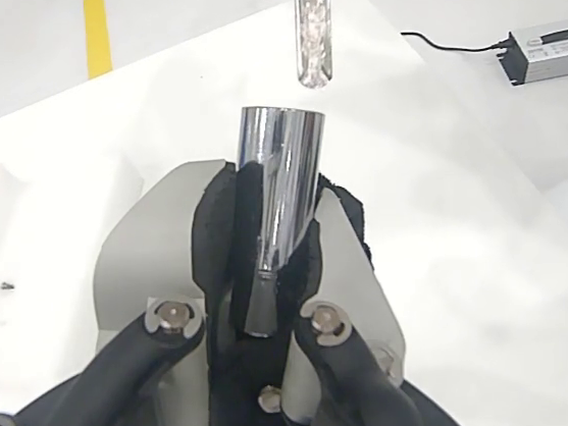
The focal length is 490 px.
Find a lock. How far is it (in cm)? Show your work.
Position in the image: (279, 176)
Edge pixels: (265, 337), (283, 108)
Apparent size = √((283 - 265)² + (337 - 108)²) = 230 px
True size ≈ 5.0 cm
Depth = focal length · true size / apparent size = 490 · 5.0 / 230 = 10.7 cm
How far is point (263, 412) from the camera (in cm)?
10.8
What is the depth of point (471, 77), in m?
1.304
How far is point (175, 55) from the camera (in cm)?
62.3
